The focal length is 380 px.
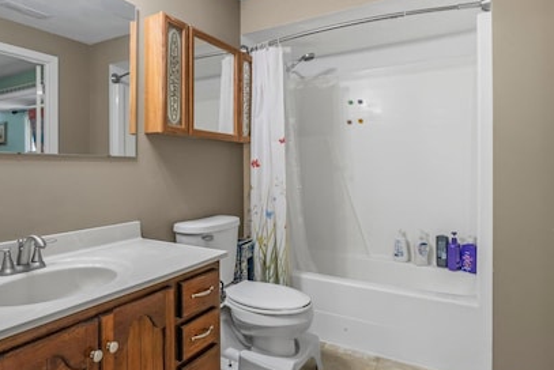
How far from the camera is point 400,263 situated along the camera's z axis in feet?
9.88

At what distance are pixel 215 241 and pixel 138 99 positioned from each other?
0.88 metres

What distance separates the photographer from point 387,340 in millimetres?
2312

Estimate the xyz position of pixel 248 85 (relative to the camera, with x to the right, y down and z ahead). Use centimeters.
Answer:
(-20, -68, 252)

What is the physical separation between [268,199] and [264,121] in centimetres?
52

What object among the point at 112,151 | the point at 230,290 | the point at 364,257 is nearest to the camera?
the point at 112,151

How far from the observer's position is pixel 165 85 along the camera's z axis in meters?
1.80

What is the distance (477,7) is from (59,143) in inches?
87.6

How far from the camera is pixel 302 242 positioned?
9.76ft

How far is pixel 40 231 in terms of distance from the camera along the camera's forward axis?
4.59 feet

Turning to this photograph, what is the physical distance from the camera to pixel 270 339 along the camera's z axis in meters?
1.95

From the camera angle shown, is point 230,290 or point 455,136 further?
point 455,136

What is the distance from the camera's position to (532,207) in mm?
1937

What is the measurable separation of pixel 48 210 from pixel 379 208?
243cm

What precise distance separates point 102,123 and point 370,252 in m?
2.32

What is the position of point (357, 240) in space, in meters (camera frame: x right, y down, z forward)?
(0.63, 0.45, 3.22)

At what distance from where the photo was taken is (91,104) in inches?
62.4

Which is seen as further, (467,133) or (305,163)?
(305,163)

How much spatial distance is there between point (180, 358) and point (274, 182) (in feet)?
4.35

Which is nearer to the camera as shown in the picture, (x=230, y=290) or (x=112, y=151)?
(x=112, y=151)

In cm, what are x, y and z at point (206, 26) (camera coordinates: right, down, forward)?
(-45, -98, 227)

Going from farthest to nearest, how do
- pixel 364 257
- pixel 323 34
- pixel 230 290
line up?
pixel 364 257, pixel 323 34, pixel 230 290

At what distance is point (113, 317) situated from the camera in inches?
43.8
